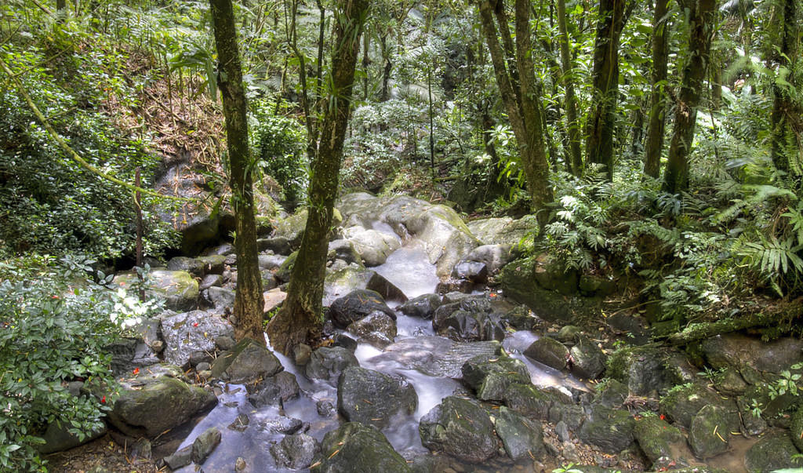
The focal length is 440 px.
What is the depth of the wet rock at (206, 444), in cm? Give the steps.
Endpoints: (218, 429), (192, 461)
Physical span ≈ 32.9 cm
Apparent span = √((218 − 192)² + (461 − 429)²) = 41 px
Depth = focal length × physical span / apparent span = 440 × 32.9 / 41 = 353.1 cm
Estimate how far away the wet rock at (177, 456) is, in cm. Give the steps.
Endpoints: (164, 462), (192, 451)
Physical span ≈ 23.1 cm
Apparent span = √((192 − 164)² + (462 − 451)²) = 30 px
Depth = focal length × physical span / apparent span = 440 × 23.1 / 30 = 338.8 cm
